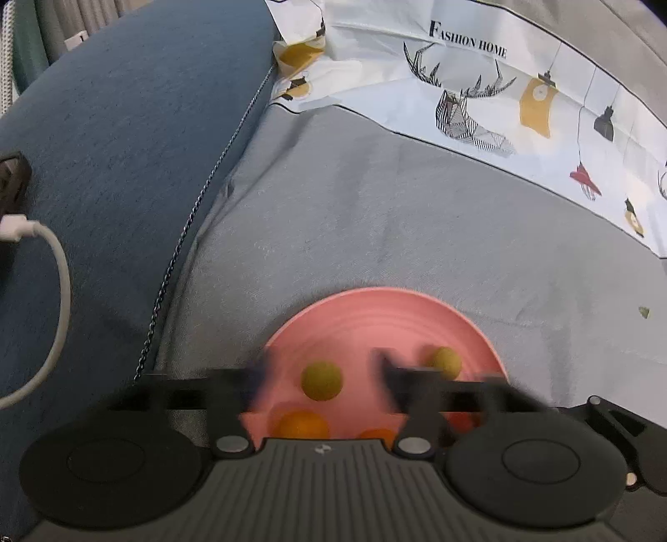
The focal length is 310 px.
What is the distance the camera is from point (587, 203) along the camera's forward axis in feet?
1.081

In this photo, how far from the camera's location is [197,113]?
0.648 feet

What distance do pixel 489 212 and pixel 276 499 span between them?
338 mm

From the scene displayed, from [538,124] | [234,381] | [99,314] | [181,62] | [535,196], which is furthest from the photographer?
[538,124]

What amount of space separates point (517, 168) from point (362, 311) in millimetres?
308

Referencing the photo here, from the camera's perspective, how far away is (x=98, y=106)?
127mm

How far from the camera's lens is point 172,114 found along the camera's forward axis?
0.172 m

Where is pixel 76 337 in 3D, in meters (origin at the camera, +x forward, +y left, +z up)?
(0.111, 0.119, -0.028)

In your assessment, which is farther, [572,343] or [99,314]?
[572,343]

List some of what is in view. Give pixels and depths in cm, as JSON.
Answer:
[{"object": "green fruit", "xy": [322, 380], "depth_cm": 19.4}]

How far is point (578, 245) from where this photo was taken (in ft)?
0.968

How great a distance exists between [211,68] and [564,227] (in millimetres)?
428

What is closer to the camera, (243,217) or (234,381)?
(234,381)

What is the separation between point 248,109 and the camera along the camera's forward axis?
11.32 inches

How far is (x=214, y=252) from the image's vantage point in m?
0.225

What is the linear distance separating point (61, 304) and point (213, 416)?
67 mm

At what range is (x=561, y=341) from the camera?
9.49 inches

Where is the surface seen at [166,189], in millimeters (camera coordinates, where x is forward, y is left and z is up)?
(181, 106, 60)
